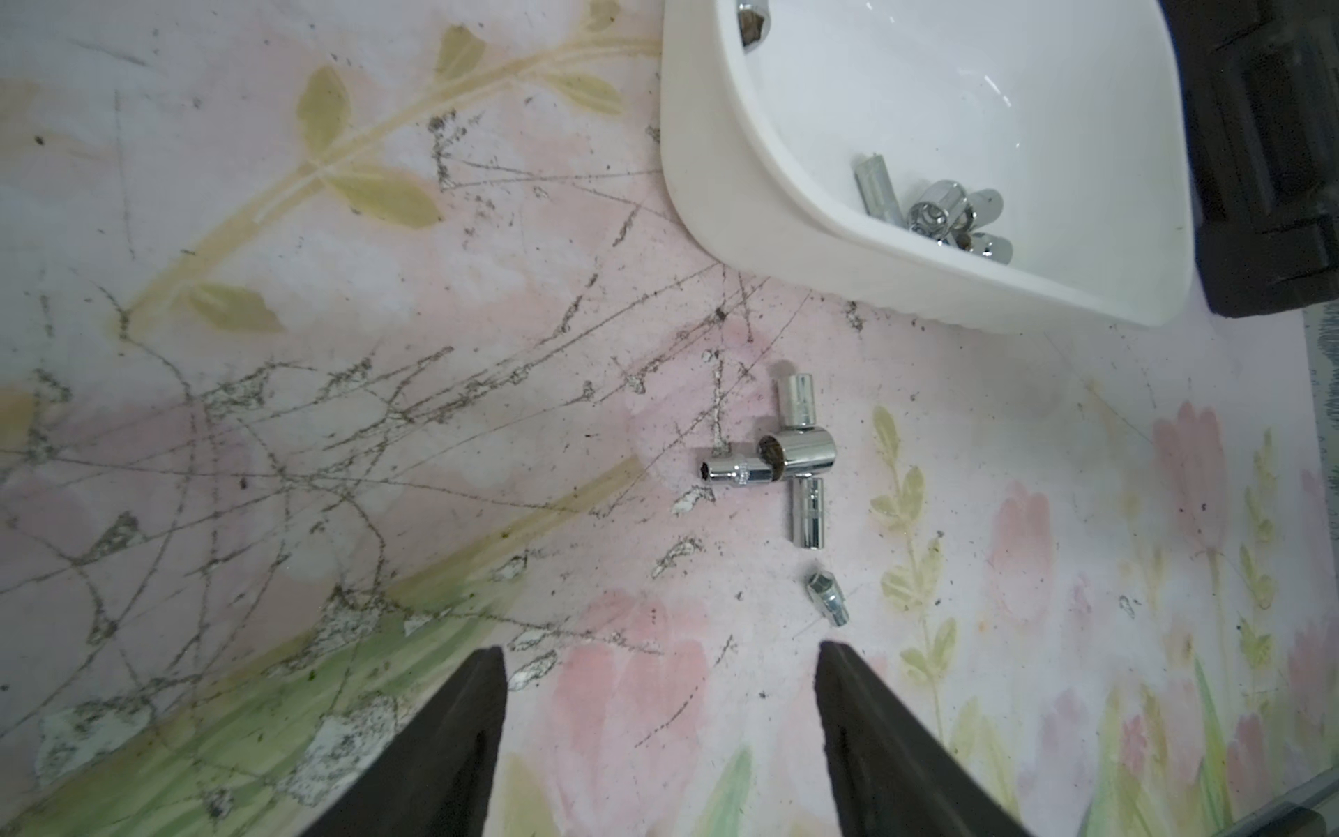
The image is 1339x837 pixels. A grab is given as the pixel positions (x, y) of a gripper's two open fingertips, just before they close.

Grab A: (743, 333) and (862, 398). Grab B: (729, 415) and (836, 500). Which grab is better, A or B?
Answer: B

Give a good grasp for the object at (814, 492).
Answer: [[694, 395], [858, 513]]

